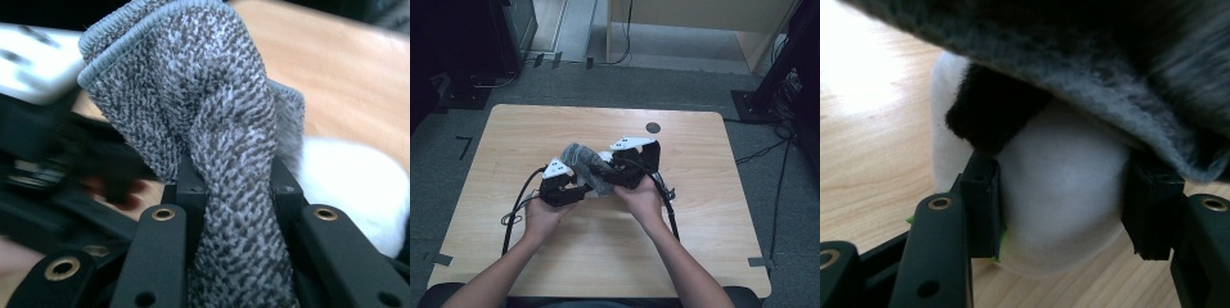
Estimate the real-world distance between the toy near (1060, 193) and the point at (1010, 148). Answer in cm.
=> 2.1 centimetres.
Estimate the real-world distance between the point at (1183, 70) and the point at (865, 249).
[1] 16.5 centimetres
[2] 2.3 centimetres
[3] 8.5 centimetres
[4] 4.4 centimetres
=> 1
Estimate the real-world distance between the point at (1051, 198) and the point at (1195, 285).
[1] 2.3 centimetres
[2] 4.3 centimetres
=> 2
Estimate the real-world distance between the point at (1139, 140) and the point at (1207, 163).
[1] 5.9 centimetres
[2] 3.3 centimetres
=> 2
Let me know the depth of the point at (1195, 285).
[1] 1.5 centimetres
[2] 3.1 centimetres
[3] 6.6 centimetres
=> 3
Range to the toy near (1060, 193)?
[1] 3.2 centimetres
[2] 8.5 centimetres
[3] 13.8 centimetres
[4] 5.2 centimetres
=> 2
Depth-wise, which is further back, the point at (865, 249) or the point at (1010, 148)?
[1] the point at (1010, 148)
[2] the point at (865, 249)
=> 2
